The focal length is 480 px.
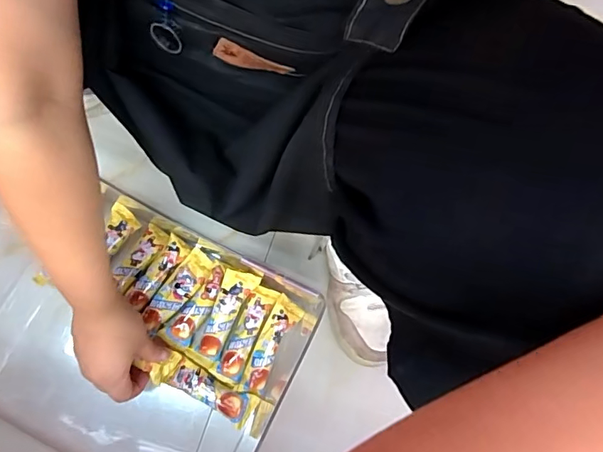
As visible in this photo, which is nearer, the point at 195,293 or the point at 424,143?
the point at 424,143

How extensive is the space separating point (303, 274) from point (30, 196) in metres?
0.325

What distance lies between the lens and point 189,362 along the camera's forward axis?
50.7 cm

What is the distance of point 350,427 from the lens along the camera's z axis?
1.704ft

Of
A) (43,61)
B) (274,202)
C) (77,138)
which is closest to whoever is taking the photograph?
(43,61)

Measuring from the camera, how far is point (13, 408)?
0.497 m

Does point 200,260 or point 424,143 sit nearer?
point 424,143

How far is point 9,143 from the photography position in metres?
0.280

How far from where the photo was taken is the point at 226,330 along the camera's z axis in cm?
50.6

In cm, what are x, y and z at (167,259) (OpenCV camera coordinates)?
(-14.8, 3.7, 51.8)

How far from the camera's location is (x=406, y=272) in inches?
10.75

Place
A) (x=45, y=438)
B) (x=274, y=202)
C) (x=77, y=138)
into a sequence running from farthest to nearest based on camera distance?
1. (x=45, y=438)
2. (x=274, y=202)
3. (x=77, y=138)

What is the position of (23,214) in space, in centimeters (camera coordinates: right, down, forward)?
(-18.7, -0.7, 31.0)

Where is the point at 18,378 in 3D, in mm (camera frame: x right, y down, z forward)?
(-314, 169, 511)

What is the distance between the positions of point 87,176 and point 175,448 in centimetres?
32.6

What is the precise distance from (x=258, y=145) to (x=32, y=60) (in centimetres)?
16.7

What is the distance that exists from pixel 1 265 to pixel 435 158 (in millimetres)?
488

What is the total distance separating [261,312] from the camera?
517mm

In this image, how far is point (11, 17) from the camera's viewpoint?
0.236m

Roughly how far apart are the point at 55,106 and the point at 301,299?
1.077 feet

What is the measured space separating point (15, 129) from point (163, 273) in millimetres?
265

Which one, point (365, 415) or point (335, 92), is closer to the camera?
point (335, 92)

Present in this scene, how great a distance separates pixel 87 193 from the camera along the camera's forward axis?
33.8 centimetres
